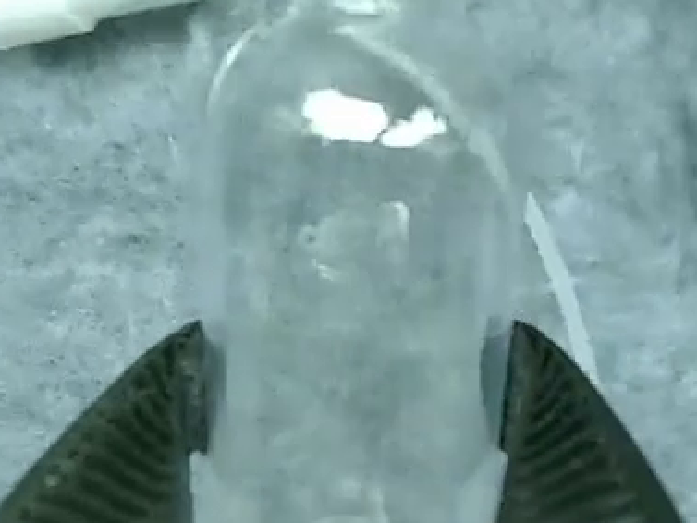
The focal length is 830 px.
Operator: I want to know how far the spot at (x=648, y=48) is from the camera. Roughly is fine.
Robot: 0.14 m
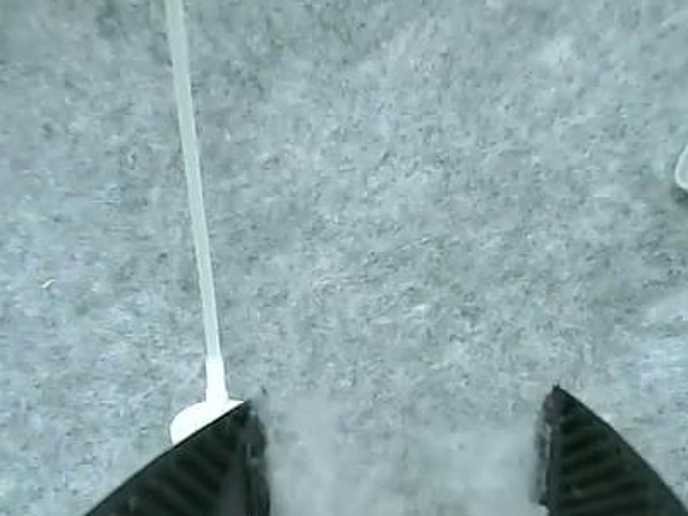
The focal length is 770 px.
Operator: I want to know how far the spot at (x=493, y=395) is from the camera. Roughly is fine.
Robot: 0.19 m
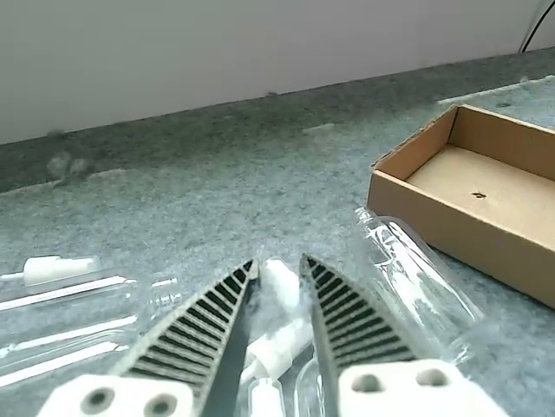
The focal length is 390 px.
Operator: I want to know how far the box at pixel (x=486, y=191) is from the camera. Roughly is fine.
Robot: 0.33 m
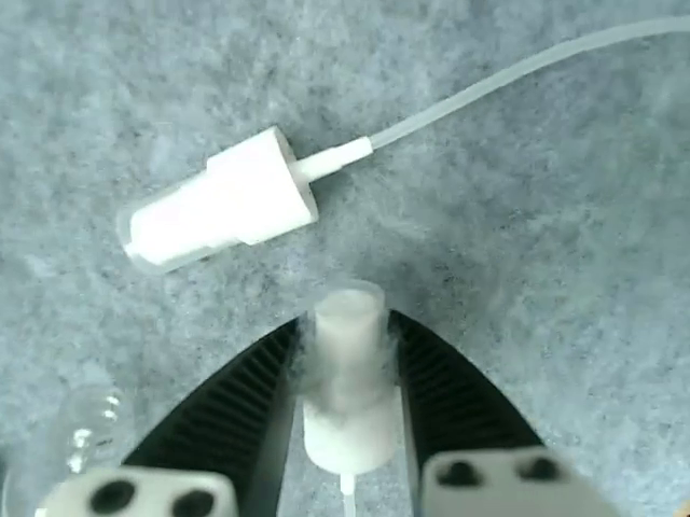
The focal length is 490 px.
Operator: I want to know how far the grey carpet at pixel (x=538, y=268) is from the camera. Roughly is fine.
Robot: 0.14 m
